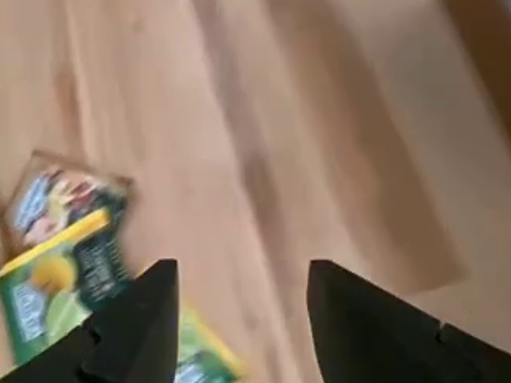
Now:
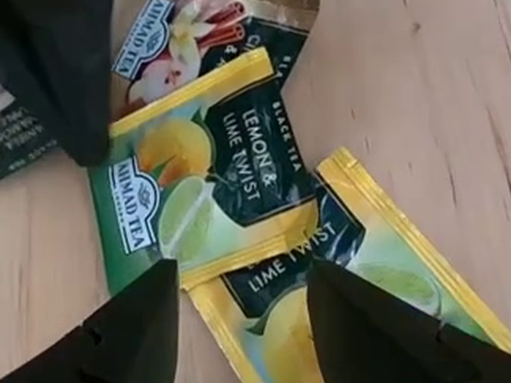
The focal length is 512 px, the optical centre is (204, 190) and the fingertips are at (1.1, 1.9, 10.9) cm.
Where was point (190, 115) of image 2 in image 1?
[61, 252]
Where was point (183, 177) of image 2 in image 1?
[59, 290]
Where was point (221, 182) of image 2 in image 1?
[81, 290]
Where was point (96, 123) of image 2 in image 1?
[3, 260]
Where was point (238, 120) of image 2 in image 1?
[89, 253]
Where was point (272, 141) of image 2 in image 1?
[108, 264]
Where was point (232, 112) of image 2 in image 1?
[86, 248]
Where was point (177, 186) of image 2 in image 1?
[55, 297]
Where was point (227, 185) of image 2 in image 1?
[84, 292]
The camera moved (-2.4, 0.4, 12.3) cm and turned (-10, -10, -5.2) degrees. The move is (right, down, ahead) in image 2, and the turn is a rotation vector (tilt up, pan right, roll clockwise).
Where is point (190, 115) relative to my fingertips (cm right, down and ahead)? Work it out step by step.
In image 1: (61, 252)
Lens distortion: small
Corrected for the turn = (61, 252) rotated by (10, 10, 5.2) degrees = (153, 153)
Shift in y = 153 - 115 = 38 px
Pixels from centre = 153 - 190 = -37 px
Depth = (focal length · move down - pixels from centre · move ahead) / shift = (512 · 0.4 - (-37) · 12.3) / 38 = (204.8 - (-455.1)) / 38 = 659.9 / 38 = 17.4 cm
Right of the camera = (x - centre x) · depth / focal length = (190 - 204) · 17.4 / 512 = -0.5 cm
Down from the camera = (y - centre y) · depth / focal length = (115 - 190) · 17.4 / 512 = -2.5 cm
From the fingertips = (right, down, depth) - fingertips = (-0.5, -2.5, 17.4) - (1.1, 1.9, 10.9) = (-1.6, -4.4, 6.5) cm
Would the fingertips close on that exact spot? no
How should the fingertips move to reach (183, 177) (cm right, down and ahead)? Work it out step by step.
In image 1: (59, 290)
Lens distortion: small
Corrected for the turn = (59, 290) rotated by (10, 10, 5.2) degrees = (150, 189)
Shift in x = 150 - 183 = -33 px
Pixels from centre = 150 - 204 = -54 px
Depth = (focal length · move right - pixels from centre · move ahead) / shift = (512 · (-2.4) - (-54) · 12.3) / (-33) = (-1228.8 - (-664.2)) / (-33) = -564.6 / (-33) = 17.1 cm
Right of the camera = (x - centre x) · depth / focal length = (183 - 204) · 17.1 / 512 = -0.7 cm
Down from the camera = (y - centre y) · depth / focal length = (177 - 190) · 17.1 / 512 = -0.4 cm
From the fingertips = (right, down, depth) - fingertips = (-0.7, -0.4, 17.1) - (1.1, 1.9, 10.9) = (-1.8, -2.3, 6.2) cm
Would the fingertips close on that exact spot? no
